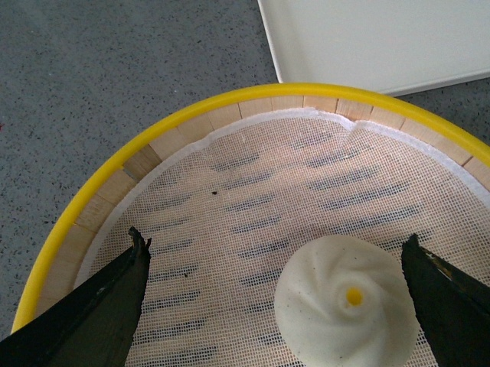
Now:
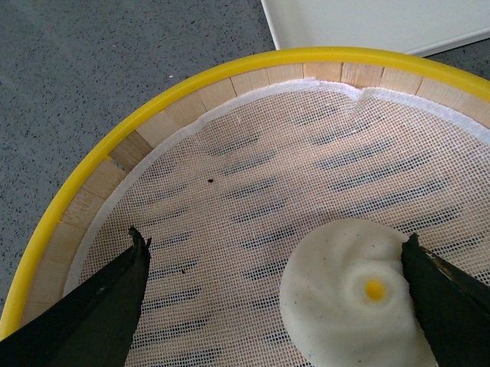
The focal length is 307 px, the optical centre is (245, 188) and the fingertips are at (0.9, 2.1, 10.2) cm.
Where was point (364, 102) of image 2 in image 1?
[356, 132]
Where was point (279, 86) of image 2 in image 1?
[282, 112]
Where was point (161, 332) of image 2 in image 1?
[162, 331]
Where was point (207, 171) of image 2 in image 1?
[211, 184]
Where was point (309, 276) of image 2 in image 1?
[300, 283]
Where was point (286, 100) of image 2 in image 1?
[287, 125]
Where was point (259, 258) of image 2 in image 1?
[257, 266]
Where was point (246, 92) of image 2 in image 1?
[252, 116]
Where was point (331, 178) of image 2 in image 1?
[324, 197]
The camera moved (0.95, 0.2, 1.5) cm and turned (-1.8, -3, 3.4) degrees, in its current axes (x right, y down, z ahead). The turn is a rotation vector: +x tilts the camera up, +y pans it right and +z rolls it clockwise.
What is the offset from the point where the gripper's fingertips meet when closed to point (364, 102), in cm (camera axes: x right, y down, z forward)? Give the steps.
Same point in image 1: (356, 132)
Lens distortion: small
Without the rotation = (356, 132) rotated by (1.8, 3, -3.4) degrees = (371, 114)
Shift in y = 114 - 102 = 12 px
Pixels from centre = 114 - 188 = -74 px
Depth = (focal length * move down - pixels from centre * move ahead) / shift = (307 * 0.2 - (-74) * 1.5) / 12 = (61.4 - (-111)) / 12 = 172.4 / 12 = 14.4 cm
Right of the camera = (x - centre x) * depth / focal length = (364 - 245) * 14.4 / 307 = 5.6 cm
Down from the camera = (y - centre y) * depth / focal length = (102 - 188) * 14.4 / 307 = -4.0 cm
Offset = (right, down, depth) - fingertips = (5.6, -4.0, 14.4) - (0.9, 2.1, 10.2) = (4.7, -6.1, 4.2) cm
Would the fingertips close on that exact spot? no
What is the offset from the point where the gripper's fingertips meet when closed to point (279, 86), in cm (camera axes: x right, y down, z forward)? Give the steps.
Same point in image 1: (282, 112)
Lens distortion: small
Without the rotation = (282, 112) rotated by (1.8, 3, -3.4) degrees = (294, 98)
Shift in x = 294 - 279 = 15 px
Pixels from centre = 294 - 245 = 49 px
Depth = (focal length * move right - pixels from centre * move ahead) / shift = (307 * 0.95 - 49 * 1.5) / 15 = (291.65 - 73.5) / 15 = 218.15 / 15 = 14.5 cm
Right of the camera = (x - centre x) * depth / focal length = (279 - 245) * 14.5 / 307 = 1.6 cm
Down from the camera = (y - centre y) * depth / focal length = (86 - 188) * 14.5 / 307 = -4.8 cm
Offset = (right, down, depth) - fingertips = (1.6, -4.8, 14.5) - (0.9, 2.1, 10.2) = (0.7, -6.9, 4.3) cm
Would the fingertips close on that exact spot? no
